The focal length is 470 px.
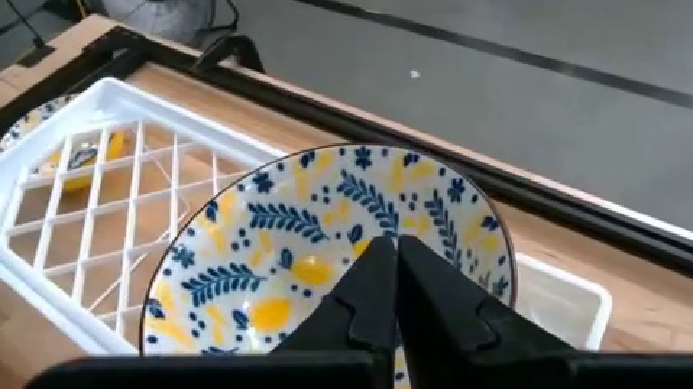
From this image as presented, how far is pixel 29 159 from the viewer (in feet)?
1.012

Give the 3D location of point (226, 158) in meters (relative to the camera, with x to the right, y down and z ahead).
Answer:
(-0.073, -0.022, 0.287)

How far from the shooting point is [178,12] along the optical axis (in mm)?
2047

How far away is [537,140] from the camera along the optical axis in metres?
1.511

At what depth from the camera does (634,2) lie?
1.893 meters

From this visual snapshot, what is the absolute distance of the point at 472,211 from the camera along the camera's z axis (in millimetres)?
175

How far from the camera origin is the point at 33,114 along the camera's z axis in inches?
19.84

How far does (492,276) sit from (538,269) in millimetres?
57

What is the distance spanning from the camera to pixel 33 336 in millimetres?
398

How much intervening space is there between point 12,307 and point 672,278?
1.807ft

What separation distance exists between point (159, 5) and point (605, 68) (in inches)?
71.62

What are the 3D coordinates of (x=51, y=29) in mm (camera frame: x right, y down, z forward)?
(-1591, -889, 2505)

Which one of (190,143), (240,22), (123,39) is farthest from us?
(240,22)

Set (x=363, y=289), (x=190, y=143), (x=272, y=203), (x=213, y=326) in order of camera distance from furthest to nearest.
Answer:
(x=190, y=143)
(x=272, y=203)
(x=213, y=326)
(x=363, y=289)

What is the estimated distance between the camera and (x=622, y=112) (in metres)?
1.534

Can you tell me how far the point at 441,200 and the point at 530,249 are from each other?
0.240 meters

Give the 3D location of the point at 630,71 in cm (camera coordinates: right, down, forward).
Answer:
(102.4, -44.3, 164.4)

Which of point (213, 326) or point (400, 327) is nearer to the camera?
point (400, 327)

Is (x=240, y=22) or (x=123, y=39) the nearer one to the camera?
(x=123, y=39)

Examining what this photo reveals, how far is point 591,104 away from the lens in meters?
1.572

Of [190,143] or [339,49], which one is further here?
[339,49]

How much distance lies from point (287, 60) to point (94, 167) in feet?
5.769

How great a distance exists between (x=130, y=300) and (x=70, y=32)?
62.6cm
